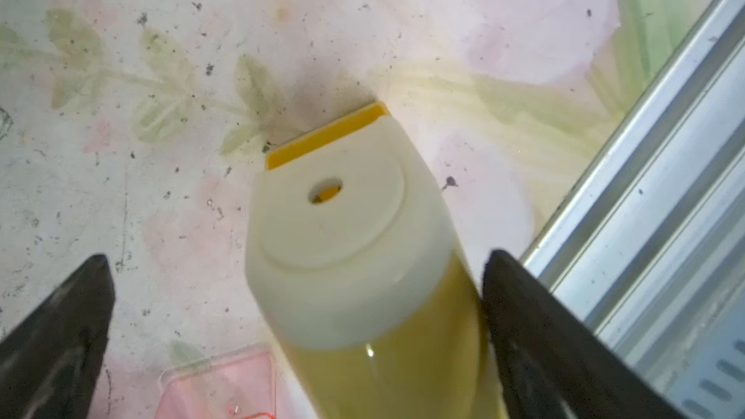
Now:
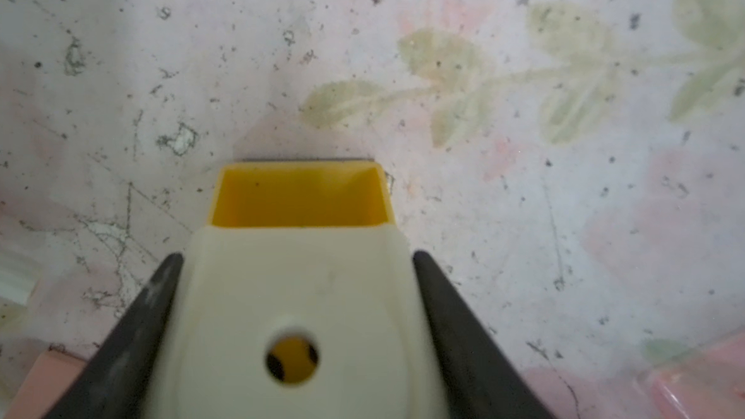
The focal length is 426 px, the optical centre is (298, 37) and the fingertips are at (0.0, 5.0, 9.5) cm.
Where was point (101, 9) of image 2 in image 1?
out of view
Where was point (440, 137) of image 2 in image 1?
[58, 101]
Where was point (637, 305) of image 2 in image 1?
[174, 306]
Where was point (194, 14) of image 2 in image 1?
out of view
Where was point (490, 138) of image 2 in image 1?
[95, 117]
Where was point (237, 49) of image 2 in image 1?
out of view
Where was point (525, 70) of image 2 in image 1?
[132, 73]
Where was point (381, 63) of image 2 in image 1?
[29, 22]
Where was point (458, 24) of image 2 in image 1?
[93, 18]
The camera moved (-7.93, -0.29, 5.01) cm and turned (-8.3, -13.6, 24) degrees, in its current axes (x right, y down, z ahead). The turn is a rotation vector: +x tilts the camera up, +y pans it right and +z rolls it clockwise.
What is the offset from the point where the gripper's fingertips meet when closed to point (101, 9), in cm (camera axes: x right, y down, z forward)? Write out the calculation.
Same point in image 1: out of view, so can't triangulate
Depth by eye ≈ 11.8 cm
Right of the camera = (x − centre x) × depth ÷ focal length = (101 − 298) × 11.8 ÷ 426 = -5.5 cm
Down from the camera = (y − centre y) × depth ÷ focal length = (9 − 37) × 11.8 ÷ 426 = -0.8 cm
Offset = (right, down, depth) − fingertips = (-5.5, -0.8, 11.8) − (0.0, 5.0, 9.5) = (-5.5, -5.8, 2.3) cm
Would closing now pinch that exact spot? no
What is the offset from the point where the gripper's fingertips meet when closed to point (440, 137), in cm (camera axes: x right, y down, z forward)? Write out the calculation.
Same point in image 1: (58, 101)
Lens distortion: small
Without the rotation = (58, 101) rotated by (8.3, 13.6, -24) degrees = (207, 100)
Disparity in x = 207 − 440 = -233 px
Pixels from centre = 207 − 298 = -91 px
Depth = (focal length × move right − pixels from centre × move ahead) ÷ disparity = (426 × (-7.93) − (-91) × 5.01) ÷ (-233) = (-3378.18 − (-455.91)) ÷ (-233) = -2922.27 ÷ (-233) = 12.5 cm
Right of the camera = (x − centre x) × depth ÷ focal length = (440 − 298) × 12.5 ÷ 426 = 4.2 cm
Down from the camera = (y − centre y) × depth ÷ focal length = (137 − 37) × 12.5 ÷ 426 = 2.9 cm
Offset = (right, down, depth) − fingertips = (4.2, 2.9, 12.5) − (0.0, 5.0, 9.5) = (4.2, -2.1, 3.0) cm
Would closing now pinch that exact spot? no
